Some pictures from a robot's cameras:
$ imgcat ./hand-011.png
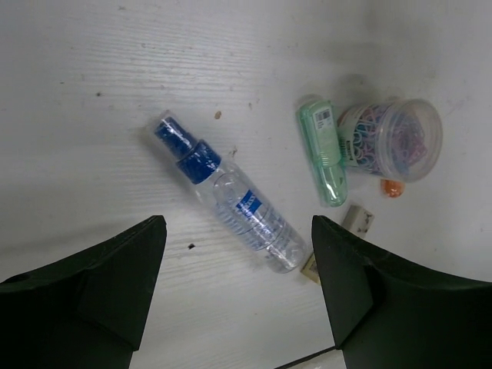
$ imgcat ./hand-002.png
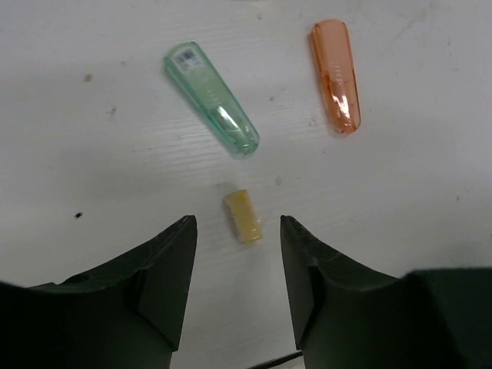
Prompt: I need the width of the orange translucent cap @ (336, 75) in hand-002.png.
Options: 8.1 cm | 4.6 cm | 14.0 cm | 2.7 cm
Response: 2.7 cm

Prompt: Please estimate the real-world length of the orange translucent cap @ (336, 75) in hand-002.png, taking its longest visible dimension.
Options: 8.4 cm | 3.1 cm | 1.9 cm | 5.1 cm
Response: 8.4 cm

